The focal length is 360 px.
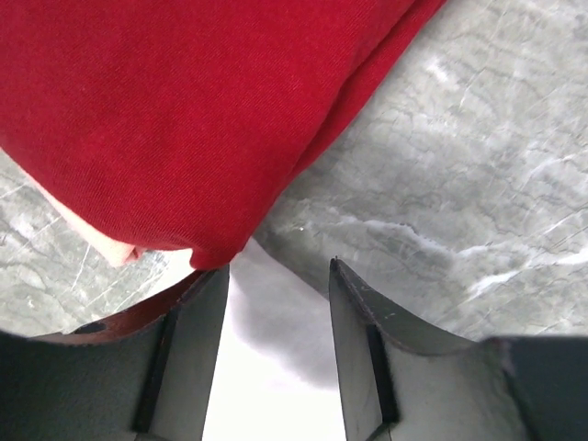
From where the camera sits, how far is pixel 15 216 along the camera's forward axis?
0.552 feet

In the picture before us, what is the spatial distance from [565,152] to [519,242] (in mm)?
39

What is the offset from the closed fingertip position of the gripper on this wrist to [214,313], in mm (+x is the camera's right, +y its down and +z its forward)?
(-21, 14, -26)

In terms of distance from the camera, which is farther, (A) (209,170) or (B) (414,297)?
(B) (414,297)

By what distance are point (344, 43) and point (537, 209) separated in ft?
0.354

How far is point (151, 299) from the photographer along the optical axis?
97 mm

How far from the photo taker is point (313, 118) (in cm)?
10.2

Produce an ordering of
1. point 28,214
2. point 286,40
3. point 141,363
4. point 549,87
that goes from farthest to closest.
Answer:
point 28,214 → point 549,87 → point 286,40 → point 141,363

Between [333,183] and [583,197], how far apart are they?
0.101 meters

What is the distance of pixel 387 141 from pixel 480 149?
3.8 centimetres

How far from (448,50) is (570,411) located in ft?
0.473

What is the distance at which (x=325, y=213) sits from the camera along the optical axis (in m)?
0.154

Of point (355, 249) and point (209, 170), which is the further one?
point (355, 249)

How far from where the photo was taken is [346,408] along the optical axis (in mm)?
100

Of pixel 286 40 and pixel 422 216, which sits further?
pixel 422 216

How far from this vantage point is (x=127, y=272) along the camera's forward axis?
0.167 metres

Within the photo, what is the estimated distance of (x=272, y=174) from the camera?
10.5 cm

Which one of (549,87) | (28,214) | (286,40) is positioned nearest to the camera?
(286,40)

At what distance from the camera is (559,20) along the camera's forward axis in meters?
0.135

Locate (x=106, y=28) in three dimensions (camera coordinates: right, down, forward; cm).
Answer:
(-5.3, -5.6, 10.2)

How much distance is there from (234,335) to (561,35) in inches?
7.15

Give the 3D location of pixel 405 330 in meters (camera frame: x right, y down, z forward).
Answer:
(0.024, 0.023, 0.078)

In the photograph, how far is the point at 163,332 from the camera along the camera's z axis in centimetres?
7.8

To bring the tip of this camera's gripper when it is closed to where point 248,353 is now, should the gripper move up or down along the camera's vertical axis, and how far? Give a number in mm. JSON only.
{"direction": "down", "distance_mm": 43}

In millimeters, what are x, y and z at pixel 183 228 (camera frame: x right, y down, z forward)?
(-33, 2, 107)

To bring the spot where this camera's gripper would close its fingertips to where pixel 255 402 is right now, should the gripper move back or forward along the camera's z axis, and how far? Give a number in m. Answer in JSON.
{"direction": "forward", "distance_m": 0.020}

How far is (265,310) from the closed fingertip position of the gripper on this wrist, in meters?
0.027
